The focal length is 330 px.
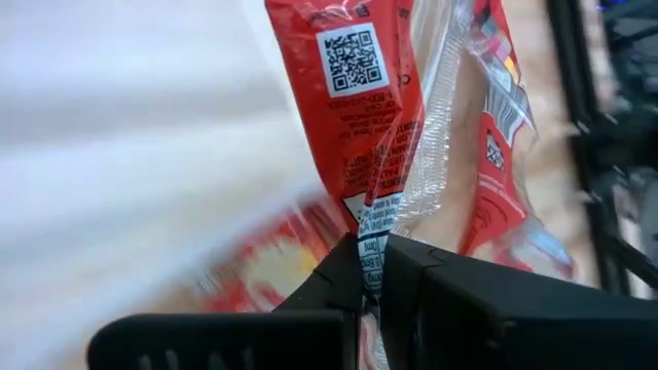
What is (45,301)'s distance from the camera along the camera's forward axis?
0.606 ft

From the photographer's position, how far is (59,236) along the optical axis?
0.190m

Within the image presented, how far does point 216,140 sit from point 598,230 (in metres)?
0.662

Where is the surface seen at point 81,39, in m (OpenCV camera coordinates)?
(-0.153, -0.091, 0.201)

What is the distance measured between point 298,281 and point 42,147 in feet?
0.622

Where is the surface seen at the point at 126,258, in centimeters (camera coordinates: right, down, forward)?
(-12.8, 4.4, 20.7)

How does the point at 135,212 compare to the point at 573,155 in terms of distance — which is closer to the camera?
the point at 135,212

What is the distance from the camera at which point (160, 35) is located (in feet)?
0.740

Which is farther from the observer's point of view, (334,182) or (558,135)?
(558,135)

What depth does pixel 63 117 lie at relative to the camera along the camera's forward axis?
0.193 metres

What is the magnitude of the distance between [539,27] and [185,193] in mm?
576

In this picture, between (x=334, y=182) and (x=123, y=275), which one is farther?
(x=123, y=275)

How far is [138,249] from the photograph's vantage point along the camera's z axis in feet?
0.691

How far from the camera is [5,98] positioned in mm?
180

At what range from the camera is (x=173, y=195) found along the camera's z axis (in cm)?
22.4

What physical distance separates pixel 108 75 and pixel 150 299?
0.145 meters

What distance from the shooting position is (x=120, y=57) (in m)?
0.212

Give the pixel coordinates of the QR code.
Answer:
(354, 59)
